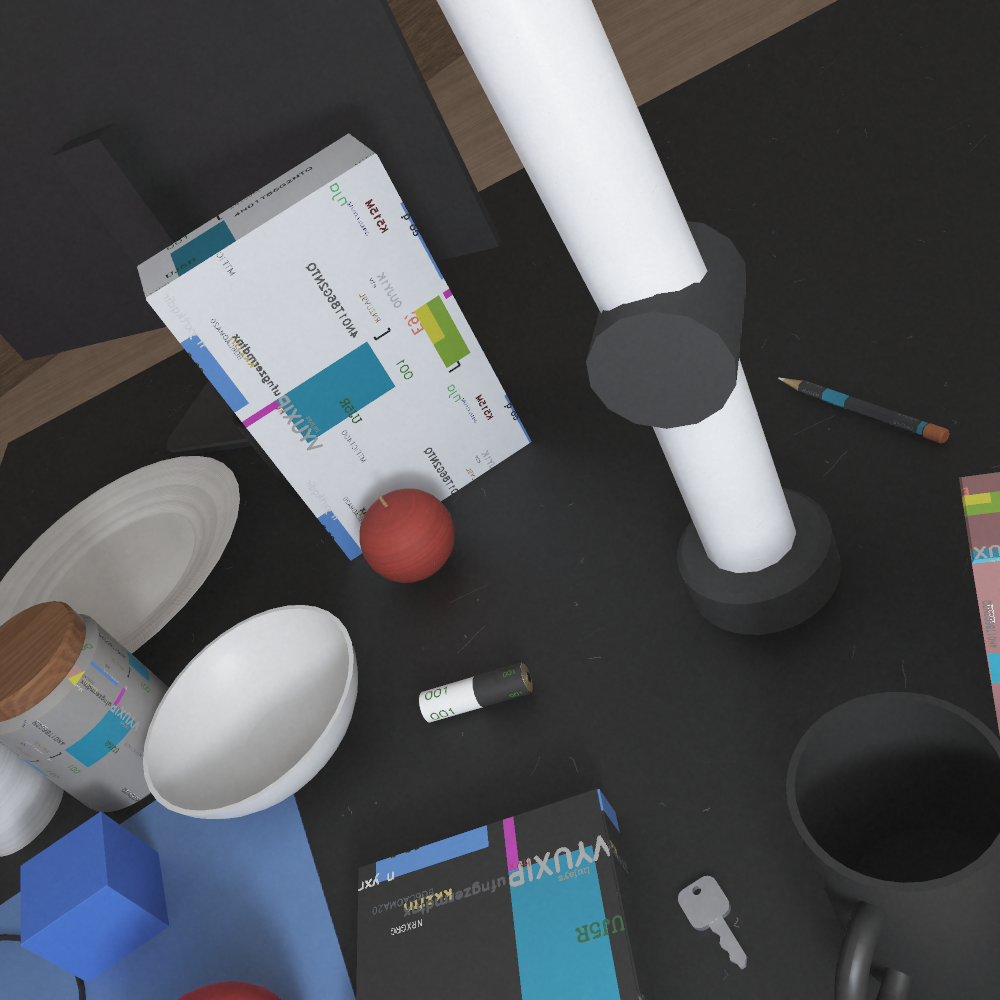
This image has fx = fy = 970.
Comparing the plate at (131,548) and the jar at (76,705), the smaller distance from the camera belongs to the jar.
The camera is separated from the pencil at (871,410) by 590 millimetres.
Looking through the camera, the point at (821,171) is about 817 millimetres away.
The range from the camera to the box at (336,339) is 623 millimetres.
